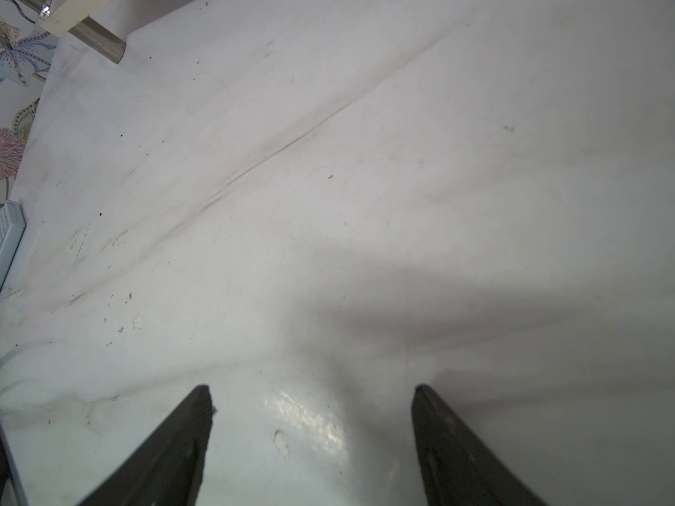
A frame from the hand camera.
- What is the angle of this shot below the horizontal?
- About 61°
